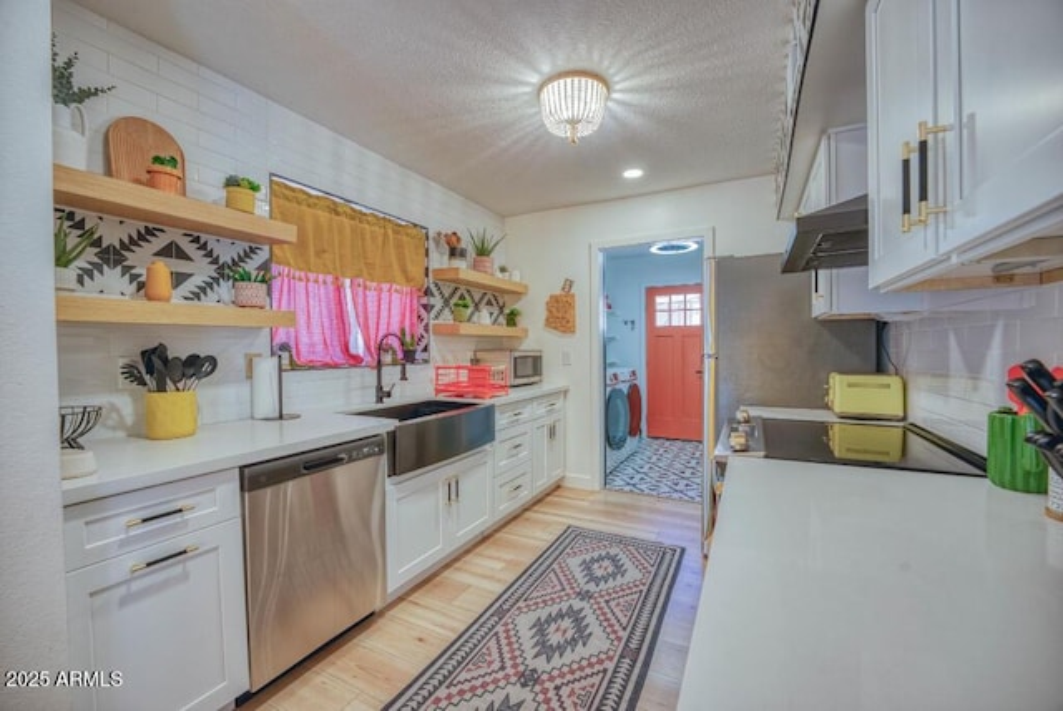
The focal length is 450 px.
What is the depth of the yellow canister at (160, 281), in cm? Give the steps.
Edges: (158, 259), (158, 302)
Real span ≈ 15.2 cm
Apparent span = 302 - 259 = 43 px
Depth = focal length * real span / apparent span = 450 * 15.2 / 43 = 159.1 cm
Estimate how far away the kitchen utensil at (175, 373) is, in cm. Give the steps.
Edges: (174, 356), (175, 391)
Real span ≈ 13.3 cm
Apparent span = sqrt((175 - 174)^2 + (391 - 356)^2) = 35 px
Depth = focal length * real span / apparent span = 450 * 13.3 / 35 = 171.0 cm
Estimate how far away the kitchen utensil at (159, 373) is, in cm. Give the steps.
Edges: (159, 355), (158, 392)
Real span ≈ 13.6 cm
Apparent span = sqrt((159 - 158)^2 + (392 - 355)^2) = 37 px
Depth = focal length * real span / apparent span = 450 * 13.6 / 37 = 165.4 cm
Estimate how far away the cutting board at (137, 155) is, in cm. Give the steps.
Edges: (104, 155), (184, 155)
Real span ≈ 30.2 cm
Apparent span = 184 - 104 = 80 px
Depth = focal length * real span / apparent span = 450 * 30.2 / 80 = 169.9 cm
